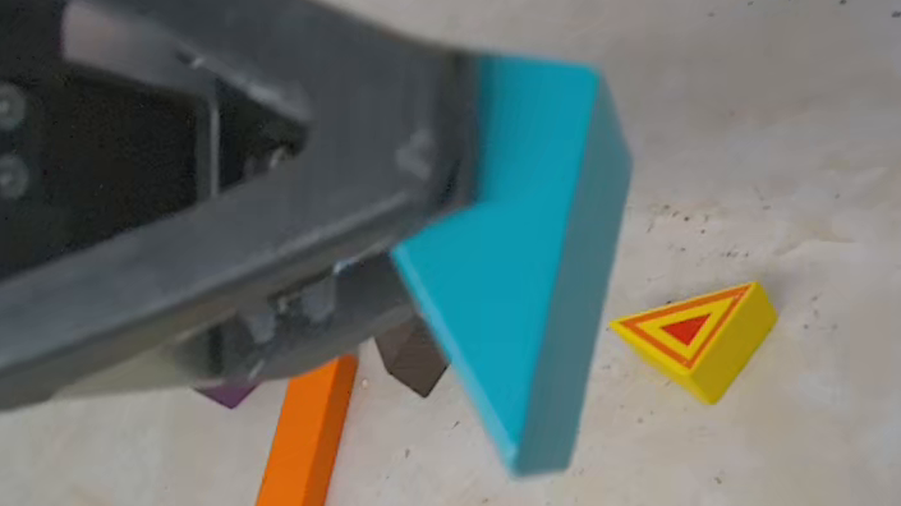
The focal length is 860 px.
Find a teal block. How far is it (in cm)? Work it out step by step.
Location: (510, 263)
Edges: (473, 402), (543, 61)
Apparent span = √((543 - 473)² + (402 - 61)²) = 348 px
Real span ≈ 3.4 cm
Distance from the camera = focal length × real span / apparent span = 860 × 3.4 / 348 = 8.4 cm
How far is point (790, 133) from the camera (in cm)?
32.9
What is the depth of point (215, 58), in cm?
9.2
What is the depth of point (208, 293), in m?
0.093
